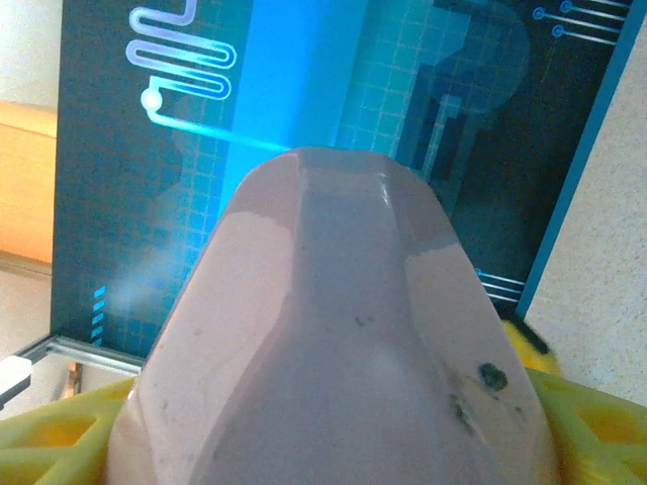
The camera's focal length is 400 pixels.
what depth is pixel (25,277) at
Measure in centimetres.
Pixel (25,277) sits about 190.9 cm away.

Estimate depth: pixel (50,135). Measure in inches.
About 68.0 in.

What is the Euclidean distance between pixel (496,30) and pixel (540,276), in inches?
They're about 16.9 in apart.

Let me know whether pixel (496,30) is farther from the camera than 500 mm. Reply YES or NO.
YES

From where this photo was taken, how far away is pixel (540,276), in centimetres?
Depth: 70.7 cm.

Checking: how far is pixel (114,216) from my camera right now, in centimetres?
The camera is 79.3 cm from pixel (114,216).

